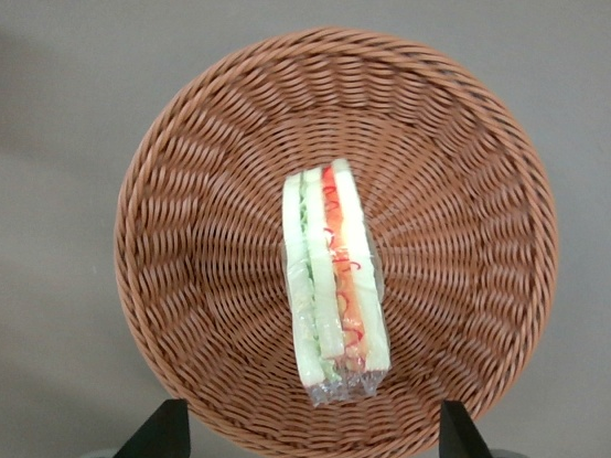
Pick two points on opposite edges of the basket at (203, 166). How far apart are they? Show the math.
True span ≈ 28.8 cm
Edge pixels: (115, 248), (556, 248)
Span in pixels = 556 - 115 = 441 px
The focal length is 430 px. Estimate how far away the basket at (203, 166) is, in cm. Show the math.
Depth = focal length · true span / span in pixels = 430 · 28.8 / 441 = 28.1 cm
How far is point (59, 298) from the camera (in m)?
0.343
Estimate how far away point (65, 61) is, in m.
0.312
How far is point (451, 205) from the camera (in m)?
0.312
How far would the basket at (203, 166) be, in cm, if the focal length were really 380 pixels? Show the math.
Depth = focal length · true span / span in pixels = 380 · 28.8 / 441 = 24.8 cm
